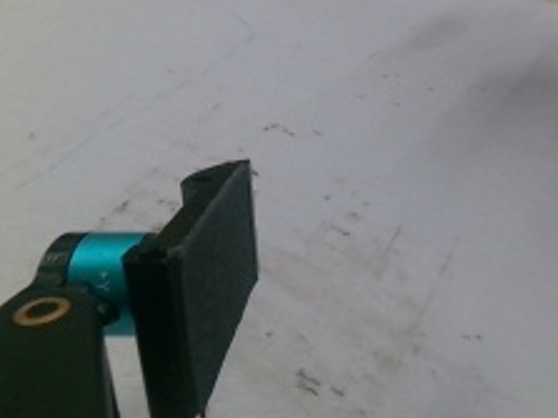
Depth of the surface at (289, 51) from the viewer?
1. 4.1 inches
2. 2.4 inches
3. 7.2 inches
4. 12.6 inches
4. 12.6 inches
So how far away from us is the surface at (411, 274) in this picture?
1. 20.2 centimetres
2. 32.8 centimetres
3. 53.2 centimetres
1. 20.2 centimetres
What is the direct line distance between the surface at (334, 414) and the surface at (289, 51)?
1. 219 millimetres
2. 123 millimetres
1. 219 millimetres
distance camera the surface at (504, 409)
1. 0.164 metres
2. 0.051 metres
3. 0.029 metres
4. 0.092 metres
1. 0.164 metres
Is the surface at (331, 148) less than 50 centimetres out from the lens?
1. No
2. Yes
2. Yes
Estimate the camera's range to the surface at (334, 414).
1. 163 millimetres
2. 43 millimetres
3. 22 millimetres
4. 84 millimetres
1. 163 millimetres
